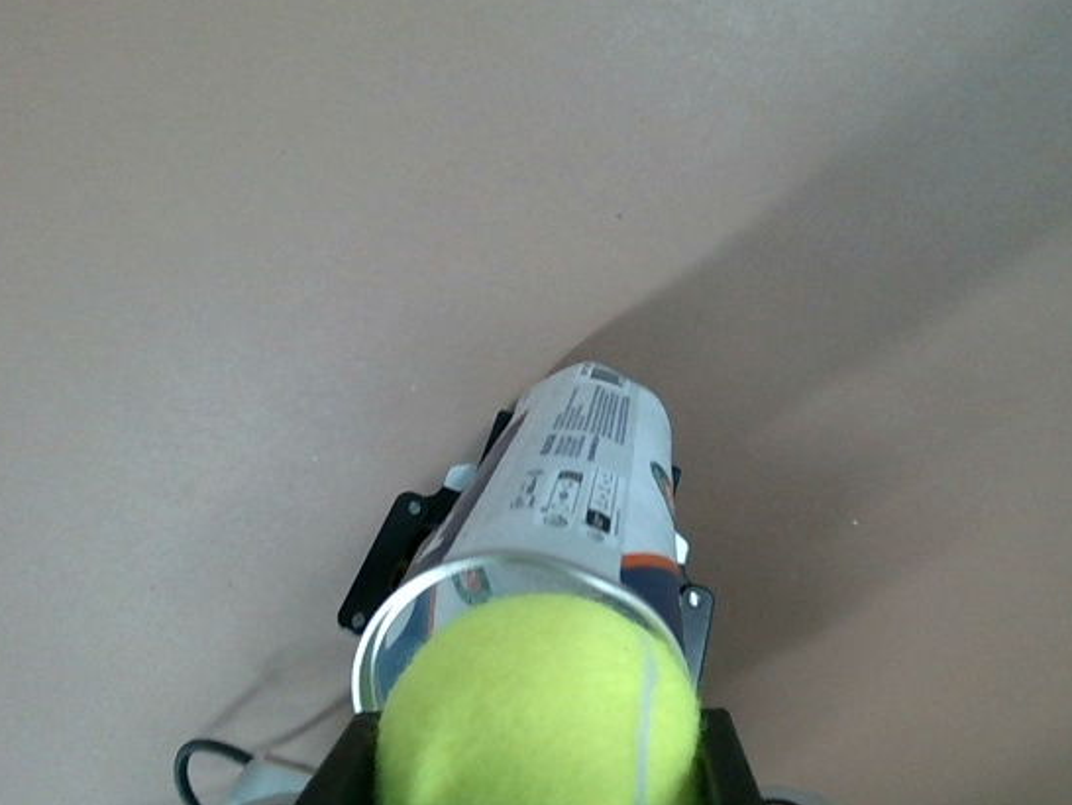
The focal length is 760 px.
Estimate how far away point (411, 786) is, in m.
0.122
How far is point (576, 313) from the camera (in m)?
0.342
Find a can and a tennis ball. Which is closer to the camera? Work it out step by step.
Can: at (568, 505), depth ~ 19.4 cm
Tennis ball: at (540, 725), depth ~ 12.1 cm
Compare the depths: 12.1 < 19.4
Closer: tennis ball
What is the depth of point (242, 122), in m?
0.320
